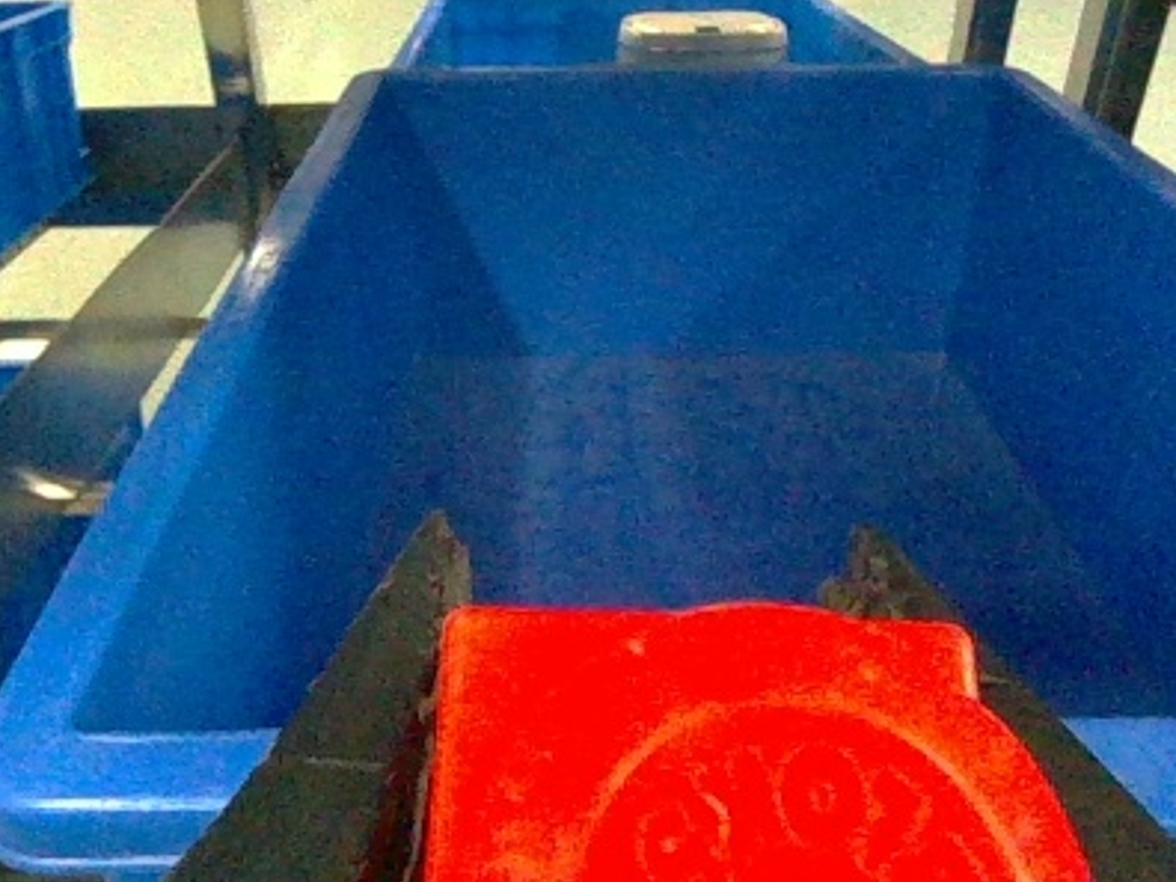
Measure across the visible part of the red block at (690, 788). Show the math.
True span ≈ 3.5 cm
Endpoints: (429, 788), (1052, 788)
Span in pixels = 1052 - 429 = 623 px
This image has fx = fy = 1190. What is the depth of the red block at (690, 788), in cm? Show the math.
Distance = focal length * true span / span in pixels = 1190 * 3.5 / 623 = 6.7 cm
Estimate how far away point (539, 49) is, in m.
1.064
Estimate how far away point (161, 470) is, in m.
0.293
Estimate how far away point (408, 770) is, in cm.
7.0
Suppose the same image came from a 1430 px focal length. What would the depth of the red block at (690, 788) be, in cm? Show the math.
Distance = focal length * true span / span in pixels = 1430 * 3.5 / 623 = 8.0 cm
